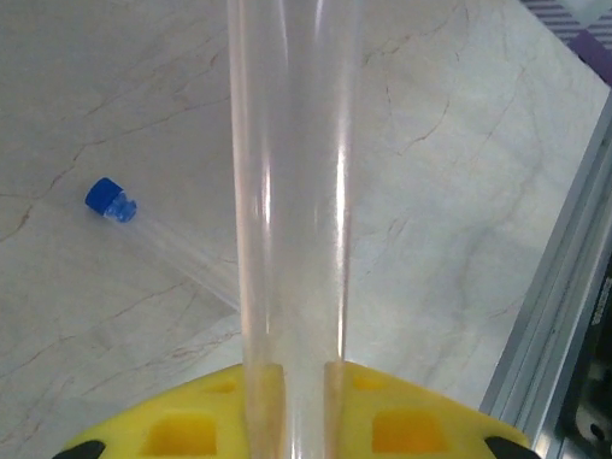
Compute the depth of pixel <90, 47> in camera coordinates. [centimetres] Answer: Close to 24.6 centimetres.
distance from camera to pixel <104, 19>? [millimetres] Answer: Pixel <104, 19> sits about 255 millimetres away.
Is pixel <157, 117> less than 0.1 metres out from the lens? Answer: nope
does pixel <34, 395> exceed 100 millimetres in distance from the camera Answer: yep
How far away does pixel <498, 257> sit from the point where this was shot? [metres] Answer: That's 0.313 metres.
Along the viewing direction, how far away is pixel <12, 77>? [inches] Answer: 8.8 inches, roughly.
